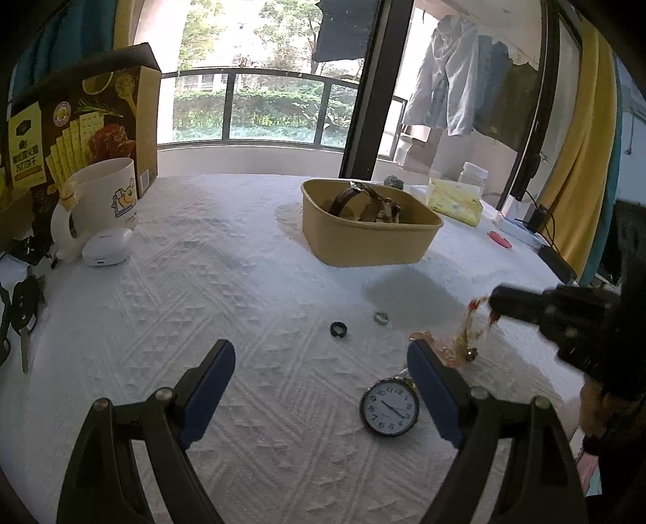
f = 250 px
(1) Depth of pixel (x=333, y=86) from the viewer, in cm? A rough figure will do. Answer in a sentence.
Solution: The z-distance from the camera to pixel (x=333, y=86) is 157 centimetres.
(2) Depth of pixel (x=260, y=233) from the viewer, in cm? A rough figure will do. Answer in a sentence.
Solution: The z-distance from the camera to pixel (x=260, y=233) is 28 centimetres.
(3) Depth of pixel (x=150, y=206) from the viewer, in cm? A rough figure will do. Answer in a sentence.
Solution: The z-distance from the camera to pixel (x=150, y=206) is 29 centimetres.
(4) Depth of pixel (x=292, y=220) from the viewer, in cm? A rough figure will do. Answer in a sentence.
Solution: The z-distance from the camera to pixel (x=292, y=220) is 32 centimetres.
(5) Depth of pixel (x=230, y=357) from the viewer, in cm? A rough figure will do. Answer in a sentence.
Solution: The z-distance from the camera to pixel (x=230, y=357) is 11 centimetres.
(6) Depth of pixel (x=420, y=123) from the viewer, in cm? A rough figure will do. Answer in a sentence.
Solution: The z-distance from the camera to pixel (x=420, y=123) is 133 centimetres.
